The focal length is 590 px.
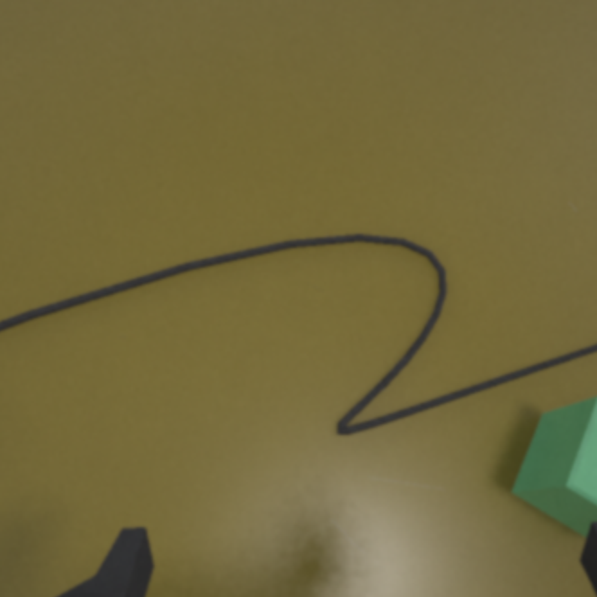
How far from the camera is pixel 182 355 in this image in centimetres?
24.4

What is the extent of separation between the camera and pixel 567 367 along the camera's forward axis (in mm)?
280

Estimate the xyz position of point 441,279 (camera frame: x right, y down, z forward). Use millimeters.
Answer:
(68, -8, 280)

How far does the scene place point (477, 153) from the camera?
0.316 metres

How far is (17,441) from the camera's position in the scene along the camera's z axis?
220mm

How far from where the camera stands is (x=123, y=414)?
0.757ft

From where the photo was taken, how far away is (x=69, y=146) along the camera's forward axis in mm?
269

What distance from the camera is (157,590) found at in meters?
0.209

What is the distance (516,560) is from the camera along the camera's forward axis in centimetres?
24.0

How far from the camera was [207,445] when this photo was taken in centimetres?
23.3
